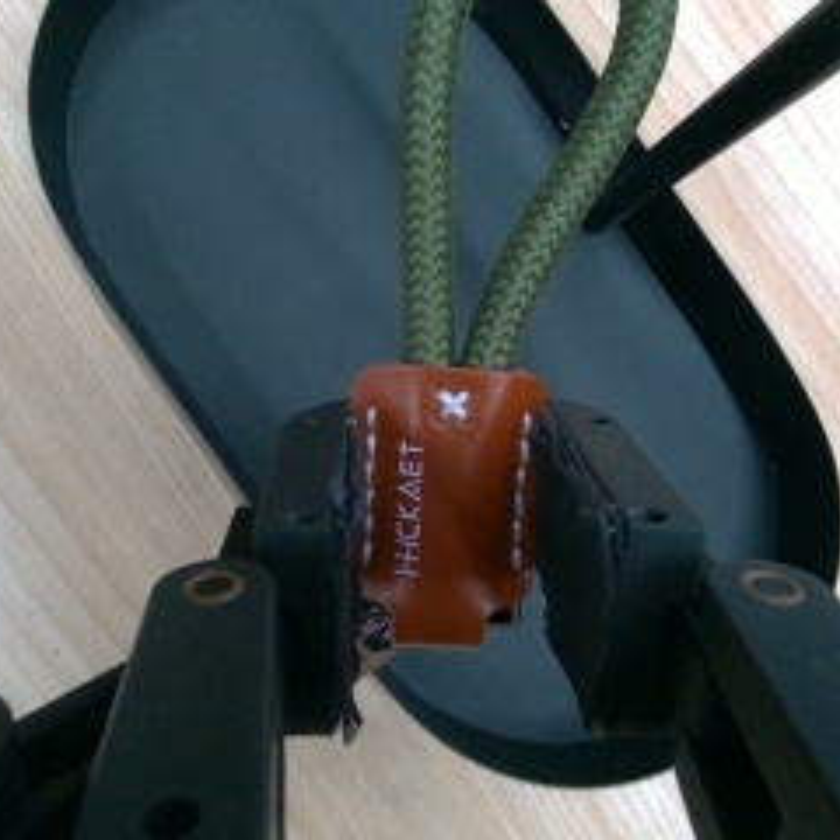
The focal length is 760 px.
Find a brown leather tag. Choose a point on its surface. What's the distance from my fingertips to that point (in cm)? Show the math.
Where the fingertips would meet: at (439, 478), depth ≈ 11.2 cm
Brown leather tag: at (446, 418), depth ≈ 8.4 cm
Forward = object depth − fingertip depth = 8.4 − 11.2 = -2.8 cm
Right of the fingertips ≈ -0.2 cm
Down from the fingertips ≈ -0.9 cm
Total distance = √(forward² + right² + down²) = √((-2.8)² + (-0.2)² + (-0.9)²) = 2.9 cm
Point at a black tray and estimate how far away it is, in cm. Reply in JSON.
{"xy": [215, 103], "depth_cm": 24.2}
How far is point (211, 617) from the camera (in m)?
0.065
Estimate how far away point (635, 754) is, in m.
0.236
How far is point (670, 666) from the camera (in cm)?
7.4
